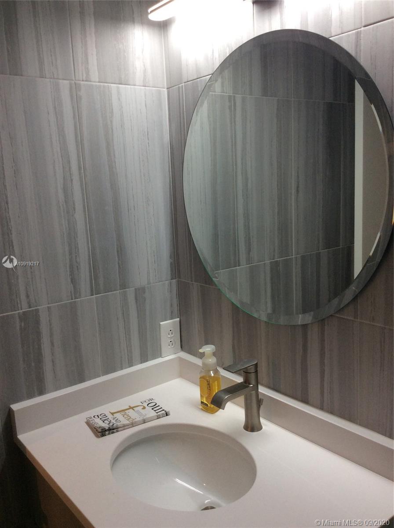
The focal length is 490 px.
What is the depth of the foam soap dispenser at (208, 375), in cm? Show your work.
Edge pixels: (210, 344), (210, 413)
True span ≈ 19.6 cm
Span in pixels = 413 - 344 = 69 px
Distance from the camera = focal length · true span / span in pixels = 490 · 19.6 / 69 = 139.2 cm
